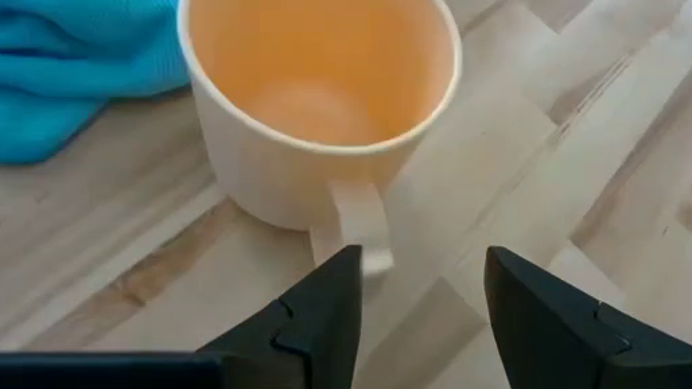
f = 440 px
Q: sideways + vertical offset from gripper axis to the mug at column 318, row 28
A) left by 3.9cm, up by 5.7cm
B) right by 3.9cm, down by 5.7cm
C) left by 3.9cm, down by 5.7cm
D) right by 3.9cm, up by 5.7cm
A: A)
Q: sideways + vertical offset from gripper axis to the teal cloth at column 67, row 7
A) right by 13.1cm, down by 6.5cm
B) right by 13.1cm, up by 6.5cm
C) left by 13.1cm, up by 6.5cm
D) left by 13.1cm, down by 6.5cm
A: C)
Q: How far forward of the tool tip is the teal cloth at column 67, row 7, along the tool axis?
A) 7.7cm
B) 2.3cm
C) 4.2cm
D) 14.3cm
A: A)
Q: What distance along the pointing axis separates the jaws from the mug at column 318, row 28?
A) 55.8cm
B) 29.4cm
C) 8.2cm
D) 15.5cm
A: C)
